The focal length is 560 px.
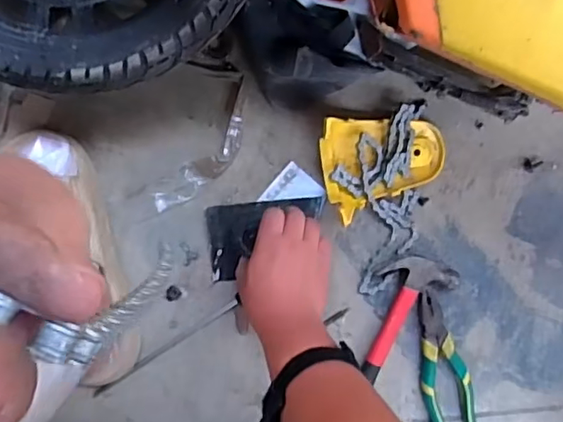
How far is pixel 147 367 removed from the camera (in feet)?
2.23

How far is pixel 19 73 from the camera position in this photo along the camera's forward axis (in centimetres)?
51.0

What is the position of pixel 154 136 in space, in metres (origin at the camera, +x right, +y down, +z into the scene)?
(-0.146, -0.087, 0.657)

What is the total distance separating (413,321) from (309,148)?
0.807 feet

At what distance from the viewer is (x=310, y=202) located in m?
0.66

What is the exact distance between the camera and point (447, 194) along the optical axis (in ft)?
2.19

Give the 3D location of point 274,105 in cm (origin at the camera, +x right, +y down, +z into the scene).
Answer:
(-0.7, -12.2, 63.9)

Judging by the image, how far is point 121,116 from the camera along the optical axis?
65.3 centimetres

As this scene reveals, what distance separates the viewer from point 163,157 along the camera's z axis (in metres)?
0.66

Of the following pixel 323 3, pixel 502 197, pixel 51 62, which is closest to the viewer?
pixel 51 62

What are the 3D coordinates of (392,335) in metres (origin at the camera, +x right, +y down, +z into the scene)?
(0.133, 0.149, 0.669)

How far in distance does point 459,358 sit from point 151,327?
374 millimetres

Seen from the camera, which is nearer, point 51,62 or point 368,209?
point 51,62

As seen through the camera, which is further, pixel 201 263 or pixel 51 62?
pixel 201 263

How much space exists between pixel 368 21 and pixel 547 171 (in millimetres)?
294

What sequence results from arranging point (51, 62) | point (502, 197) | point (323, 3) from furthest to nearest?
point (502, 197), point (323, 3), point (51, 62)

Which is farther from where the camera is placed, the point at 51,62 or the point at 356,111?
the point at 356,111

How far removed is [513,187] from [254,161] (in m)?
0.32

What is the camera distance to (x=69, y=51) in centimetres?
50.8

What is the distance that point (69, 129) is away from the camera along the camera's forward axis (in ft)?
2.13

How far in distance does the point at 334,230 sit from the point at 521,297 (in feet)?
0.85

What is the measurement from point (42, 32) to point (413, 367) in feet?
1.80

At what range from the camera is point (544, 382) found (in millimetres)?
713
